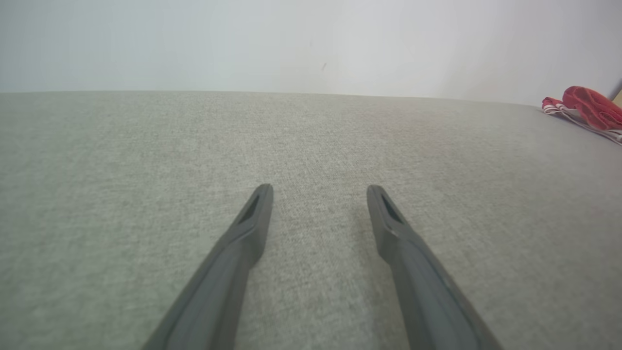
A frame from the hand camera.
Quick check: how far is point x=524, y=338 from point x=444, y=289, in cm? It comes to 4.6 centimeters.
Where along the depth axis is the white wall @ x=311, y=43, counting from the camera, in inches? I'd say 16.5 inches.
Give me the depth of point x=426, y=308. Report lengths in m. Maybe 0.060 meters.
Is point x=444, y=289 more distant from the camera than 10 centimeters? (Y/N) N
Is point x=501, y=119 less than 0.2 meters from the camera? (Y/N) N
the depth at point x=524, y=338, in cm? Estimated at 7.6 centimeters.
